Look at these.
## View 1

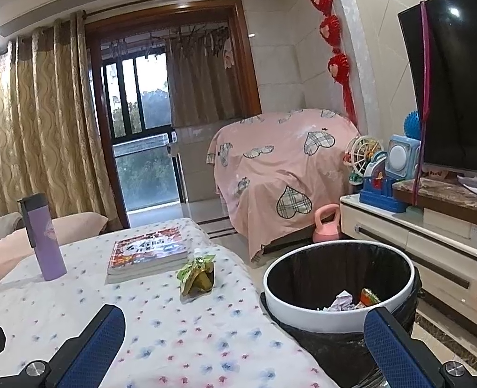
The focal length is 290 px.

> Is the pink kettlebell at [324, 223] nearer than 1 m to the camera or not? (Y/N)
N
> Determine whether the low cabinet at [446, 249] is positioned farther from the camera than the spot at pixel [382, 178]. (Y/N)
N
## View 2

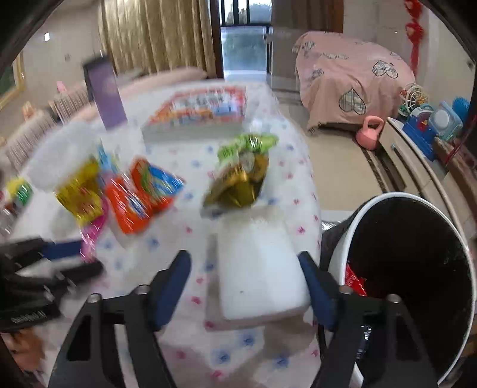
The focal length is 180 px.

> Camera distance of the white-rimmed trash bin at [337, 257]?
~0.12 m
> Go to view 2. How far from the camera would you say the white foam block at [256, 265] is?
~0.10 m
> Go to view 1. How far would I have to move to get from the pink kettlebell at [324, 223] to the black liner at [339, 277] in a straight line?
~1.25 m
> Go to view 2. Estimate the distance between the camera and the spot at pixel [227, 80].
~0.47 m
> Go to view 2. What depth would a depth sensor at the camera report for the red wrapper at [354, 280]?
~0.19 m
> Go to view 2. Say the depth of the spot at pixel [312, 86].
~1.02 m
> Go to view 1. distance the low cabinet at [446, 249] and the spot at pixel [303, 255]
~0.69 m
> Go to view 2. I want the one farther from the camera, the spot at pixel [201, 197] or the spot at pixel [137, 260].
The spot at pixel [201, 197]
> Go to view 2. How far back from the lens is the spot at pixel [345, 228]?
~0.15 m
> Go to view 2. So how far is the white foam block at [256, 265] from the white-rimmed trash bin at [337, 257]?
~0.06 m
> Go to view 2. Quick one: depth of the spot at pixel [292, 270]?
~0.09 m
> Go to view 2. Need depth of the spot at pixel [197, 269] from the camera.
~0.13 m
